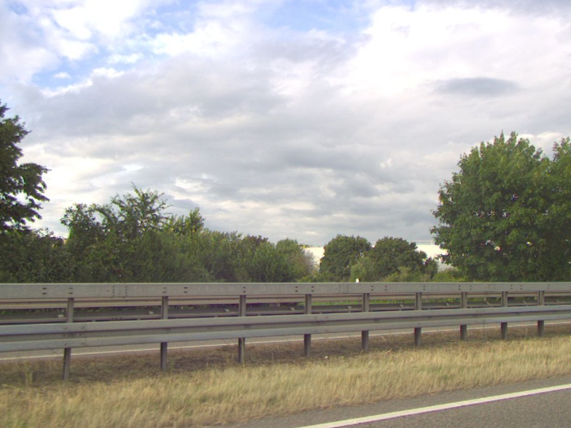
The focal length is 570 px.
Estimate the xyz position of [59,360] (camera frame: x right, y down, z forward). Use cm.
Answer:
(-331, 205, 795)

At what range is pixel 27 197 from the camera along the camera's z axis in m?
18.3

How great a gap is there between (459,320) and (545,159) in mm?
25558

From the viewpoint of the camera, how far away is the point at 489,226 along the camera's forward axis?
33262 millimetres

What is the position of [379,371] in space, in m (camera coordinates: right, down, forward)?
(1.15, 1.89, 7.06)

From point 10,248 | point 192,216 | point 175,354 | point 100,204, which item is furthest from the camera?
point 192,216

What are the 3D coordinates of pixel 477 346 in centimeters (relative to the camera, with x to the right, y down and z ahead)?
(318, 215, 965)

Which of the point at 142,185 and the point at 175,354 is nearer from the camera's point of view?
the point at 175,354

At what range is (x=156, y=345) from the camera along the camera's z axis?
9371 millimetres

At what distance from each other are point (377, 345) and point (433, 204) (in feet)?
91.0

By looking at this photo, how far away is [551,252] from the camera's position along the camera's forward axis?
1398 inches

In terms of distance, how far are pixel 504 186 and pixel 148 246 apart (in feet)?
87.5

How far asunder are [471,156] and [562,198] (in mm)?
5271

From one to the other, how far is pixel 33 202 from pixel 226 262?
1583 cm

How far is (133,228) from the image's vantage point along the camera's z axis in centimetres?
2105

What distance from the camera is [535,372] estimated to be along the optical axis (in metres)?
7.84

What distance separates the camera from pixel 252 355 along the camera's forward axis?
8.85 meters

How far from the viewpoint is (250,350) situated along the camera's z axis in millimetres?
9271

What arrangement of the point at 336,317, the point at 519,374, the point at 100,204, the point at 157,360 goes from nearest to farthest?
the point at 519,374 → the point at 157,360 → the point at 336,317 → the point at 100,204

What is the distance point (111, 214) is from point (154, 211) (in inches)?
75.2

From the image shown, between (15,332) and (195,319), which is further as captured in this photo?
(195,319)

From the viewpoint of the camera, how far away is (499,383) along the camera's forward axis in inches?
272

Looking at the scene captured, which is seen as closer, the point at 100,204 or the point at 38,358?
the point at 38,358
